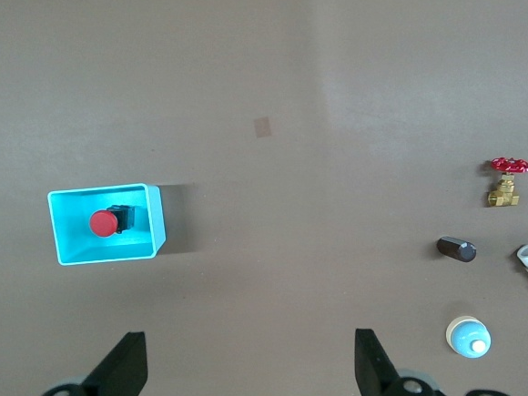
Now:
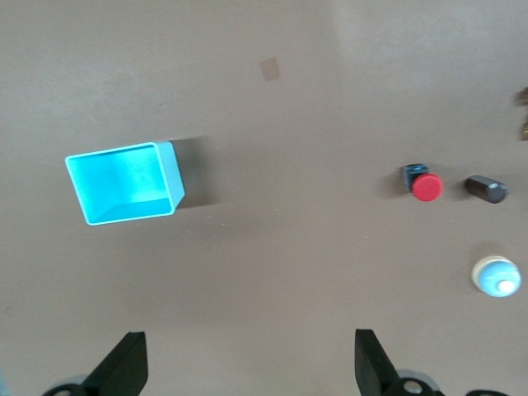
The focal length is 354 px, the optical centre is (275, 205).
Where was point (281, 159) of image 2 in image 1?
[266, 211]
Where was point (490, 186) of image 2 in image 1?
[461, 245]
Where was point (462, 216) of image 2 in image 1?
[435, 275]
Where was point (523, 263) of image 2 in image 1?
[493, 324]
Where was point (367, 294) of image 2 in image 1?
[344, 353]
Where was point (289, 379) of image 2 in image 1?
out of view
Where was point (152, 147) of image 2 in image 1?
[141, 188]
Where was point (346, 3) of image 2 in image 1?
[334, 76]
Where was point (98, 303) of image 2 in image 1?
[53, 356]
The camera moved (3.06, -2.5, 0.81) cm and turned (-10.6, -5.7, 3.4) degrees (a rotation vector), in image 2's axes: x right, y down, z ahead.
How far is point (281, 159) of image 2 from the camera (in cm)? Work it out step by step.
Match in image 1: (266, 211)
Lens distortion: small
Without the rotation = (266, 211) rotated by (10.6, 5.7, -3.4) degrees = (300, 144)
Disparity in x = 300 - 281 = 19 px
Pixels from centre = 300 - 275 = 25 px
Depth = (focal length × move right - pixels from centre × move ahead) / disparity = (354 × 3.06 - 25 × 0.81) / 19 = (1083.24 - 20.25) / 19 = 1062.99 / 19 = 55.9 cm
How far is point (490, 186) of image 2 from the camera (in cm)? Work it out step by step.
Match in image 1: (461, 245)
Lens distortion: small
Without the rotation = (461, 245) rotated by (10.6, 5.7, -3.4) degrees = (509, 167)
Disparity in x = 509 - 490 = 19 px
Pixels from centre = 509 - 275 = 234 px
Depth = (focal length × move right - pixels from centre × move ahead) / disparity = (354 × 3.06 - 234 × 0.81) / 19 = (1083.24 - 189.54) / 19 = 893.7 / 19 = 47.0 cm
